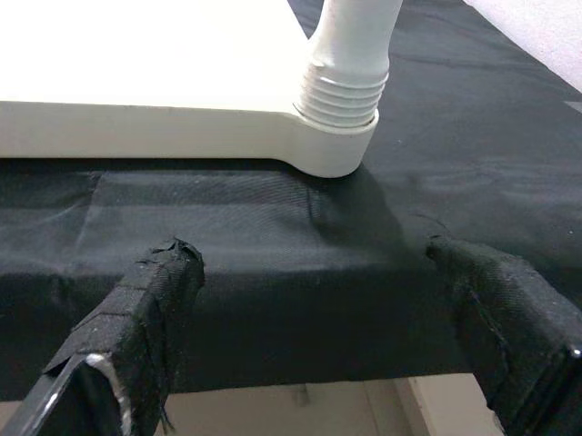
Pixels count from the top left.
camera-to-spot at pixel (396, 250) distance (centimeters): 20.1
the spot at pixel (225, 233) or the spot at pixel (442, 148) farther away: spot at pixel (442, 148)
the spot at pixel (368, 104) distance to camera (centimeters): 20.6
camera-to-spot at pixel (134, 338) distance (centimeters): 6.5
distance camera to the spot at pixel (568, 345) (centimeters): 6.1
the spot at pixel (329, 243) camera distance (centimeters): 20.0
